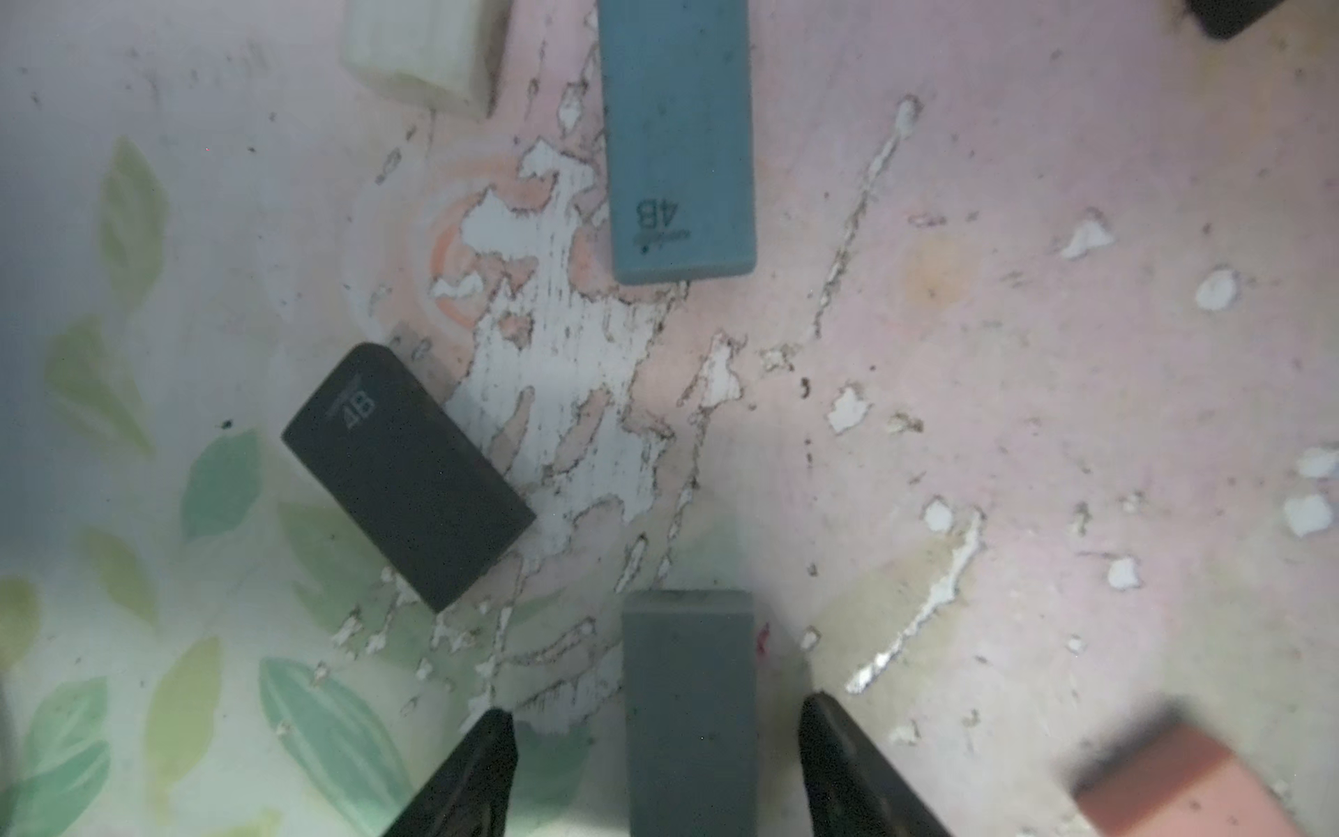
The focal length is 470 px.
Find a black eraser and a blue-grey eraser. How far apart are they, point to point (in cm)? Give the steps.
Black eraser: at (369, 434), depth ≈ 8.5 cm
Blue-grey eraser: at (671, 44), depth ≈ 7.4 cm
Difference across the image ≈ 7.9 cm
Depth difference = 8.5 - 7.4 = 1.1 cm
Total distance = sqrt(difference across the image^2 + depth difference^2) = sqrt(7.9^2 + 1.1^2) = 8.0 cm
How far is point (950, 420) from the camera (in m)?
0.08
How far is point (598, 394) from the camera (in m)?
0.09
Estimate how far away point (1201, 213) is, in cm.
7.7
